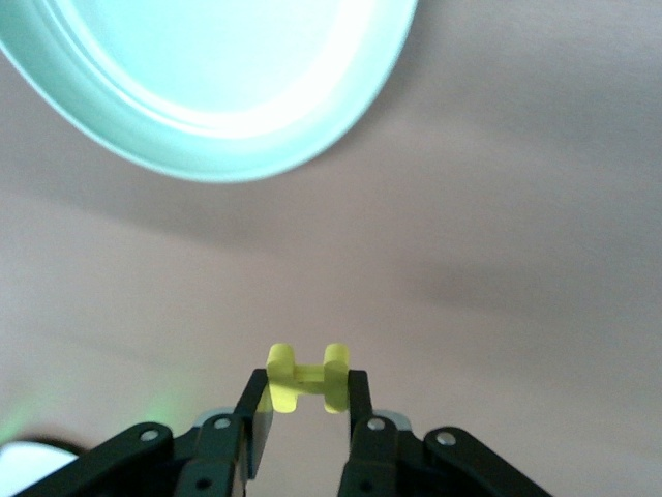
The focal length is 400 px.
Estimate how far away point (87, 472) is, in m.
0.09
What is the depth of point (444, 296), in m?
0.27
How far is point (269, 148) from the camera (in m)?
0.21
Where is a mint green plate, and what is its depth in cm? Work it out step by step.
Location: (207, 93)
Edges: (36, 91), (379, 91)
Size in the image = 379 − 36 = 343 px
True size ≈ 16.8 cm
Depth = focal length × true size ÷ size in the image = 400 × 16.8 ÷ 343 = 19.6 cm
